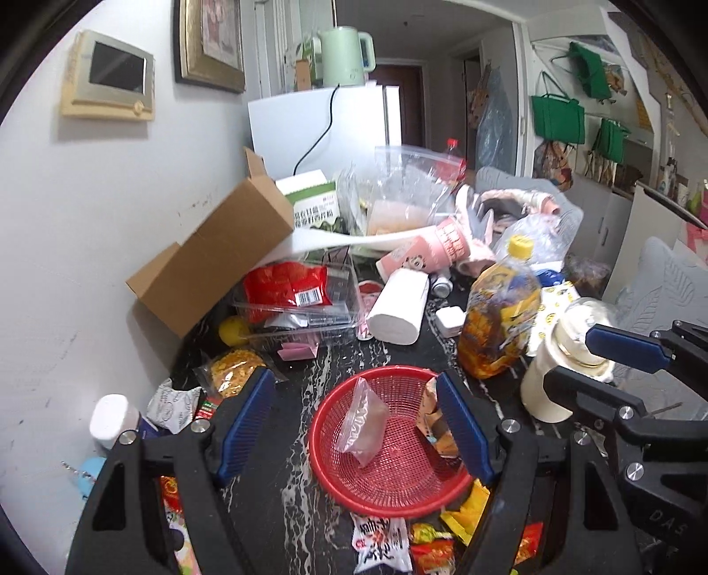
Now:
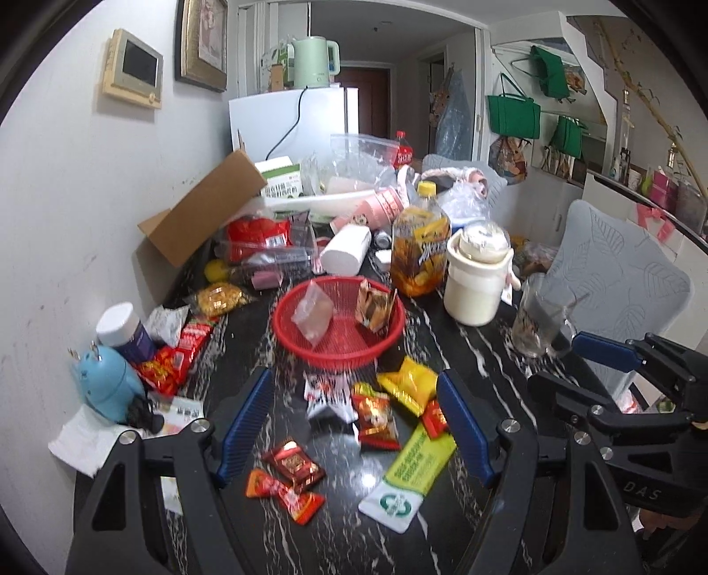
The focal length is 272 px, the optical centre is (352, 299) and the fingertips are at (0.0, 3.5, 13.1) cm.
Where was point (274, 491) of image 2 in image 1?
out of view
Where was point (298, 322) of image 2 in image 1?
[344, 449]
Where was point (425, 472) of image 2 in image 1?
out of view
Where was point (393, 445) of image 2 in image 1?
out of view
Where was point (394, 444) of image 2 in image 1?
out of view
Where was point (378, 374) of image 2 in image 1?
[443, 513]
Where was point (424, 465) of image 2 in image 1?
out of view
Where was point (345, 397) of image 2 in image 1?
[401, 539]
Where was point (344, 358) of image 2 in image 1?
[405, 513]
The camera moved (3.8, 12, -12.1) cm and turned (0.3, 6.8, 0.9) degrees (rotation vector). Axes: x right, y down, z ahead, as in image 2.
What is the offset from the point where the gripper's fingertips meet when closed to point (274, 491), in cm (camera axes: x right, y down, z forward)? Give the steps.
Same point in image 1: out of view, so can't triangulate
Estimated depth ~ 21.2 cm
Right of the camera ~ -7.7 cm
Down from the camera ~ 19.0 cm
Offset = (right, down, depth) - fingertips = (-7.7, 19.0, 21.2) - (0.0, 3.5, 13.1) = (-7.7, 15.5, 8.1) cm
Between the fingers? no
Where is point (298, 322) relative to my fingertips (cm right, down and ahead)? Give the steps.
Same point in image 1: (344, 449)
Lens distortion: too large to triangulate
Estimated depth ~ 35.3 cm
Right of the camera = (x - centre x) * depth / focal length = (298 - 352) * 35.3 / 272 = -7.0 cm
Down from the camera = (y - centre y) * depth / focal length = (322 - 299) * 35.3 / 272 = 3.0 cm
Offset = (right, down, depth) - fingertips = (-7.0, 3.0, 35.3) - (0.0, 3.5, 13.1) = (-7.0, -0.5, 22.2) cm
Between the fingers? no
